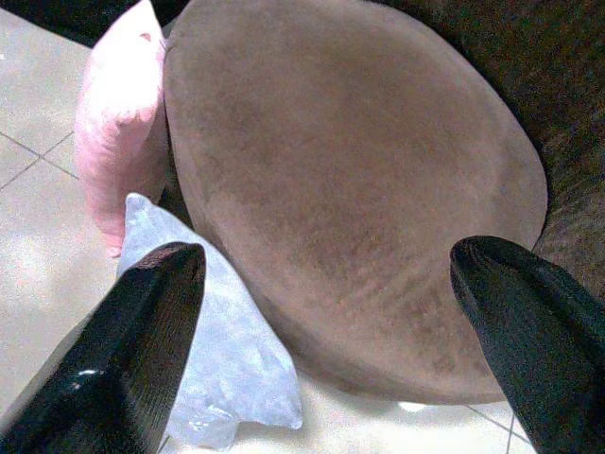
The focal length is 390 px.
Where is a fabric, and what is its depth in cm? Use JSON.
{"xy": [343, 147], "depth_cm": 46.7}
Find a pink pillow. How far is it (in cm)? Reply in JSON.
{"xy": [120, 117], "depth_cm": 48.8}
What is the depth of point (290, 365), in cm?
38.5
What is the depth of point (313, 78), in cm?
51.0
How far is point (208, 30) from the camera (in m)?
0.545
